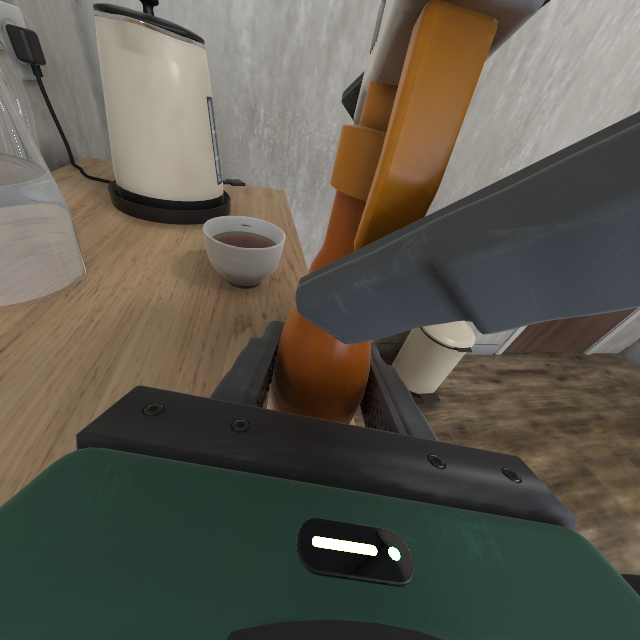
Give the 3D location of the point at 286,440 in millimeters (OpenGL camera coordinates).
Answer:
(-8, -29, -63)

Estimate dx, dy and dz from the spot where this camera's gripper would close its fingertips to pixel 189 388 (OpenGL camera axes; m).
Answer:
(-0.099, -0.034, -0.017)

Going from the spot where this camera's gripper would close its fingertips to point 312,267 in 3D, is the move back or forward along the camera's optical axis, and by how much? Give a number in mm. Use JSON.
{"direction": "back", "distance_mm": 68}

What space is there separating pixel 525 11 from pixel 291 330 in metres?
0.11

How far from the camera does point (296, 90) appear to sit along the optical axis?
0.69m

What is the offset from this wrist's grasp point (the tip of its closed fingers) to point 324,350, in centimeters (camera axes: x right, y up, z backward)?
(0.2, 0.5, 7.2)

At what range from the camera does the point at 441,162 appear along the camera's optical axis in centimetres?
5.5

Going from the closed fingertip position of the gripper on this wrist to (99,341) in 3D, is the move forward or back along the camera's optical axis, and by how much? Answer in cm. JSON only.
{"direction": "forward", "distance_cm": 3.2}

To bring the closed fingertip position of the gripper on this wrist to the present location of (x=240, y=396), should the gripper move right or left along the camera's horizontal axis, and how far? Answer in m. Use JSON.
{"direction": "left", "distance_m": 0.027}

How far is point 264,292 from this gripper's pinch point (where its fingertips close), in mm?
156

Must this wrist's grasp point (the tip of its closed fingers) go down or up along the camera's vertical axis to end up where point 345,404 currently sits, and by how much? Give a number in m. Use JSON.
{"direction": "down", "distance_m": 0.020}

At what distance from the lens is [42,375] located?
0.19 metres

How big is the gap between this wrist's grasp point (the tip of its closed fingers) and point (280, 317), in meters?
0.11

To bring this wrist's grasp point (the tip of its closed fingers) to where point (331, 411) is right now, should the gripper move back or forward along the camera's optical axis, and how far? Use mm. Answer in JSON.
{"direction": "back", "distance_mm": 63}

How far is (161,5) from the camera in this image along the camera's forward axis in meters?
0.56

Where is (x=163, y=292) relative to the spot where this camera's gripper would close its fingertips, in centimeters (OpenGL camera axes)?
(-16.5, 4.7, -9.4)

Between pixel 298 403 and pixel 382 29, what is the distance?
4.91 inches

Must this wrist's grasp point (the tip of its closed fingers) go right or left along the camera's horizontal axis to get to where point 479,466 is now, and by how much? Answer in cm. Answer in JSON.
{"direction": "right", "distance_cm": 4.3}

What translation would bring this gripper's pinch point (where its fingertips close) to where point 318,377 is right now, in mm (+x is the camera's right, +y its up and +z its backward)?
(0, -7, 70)
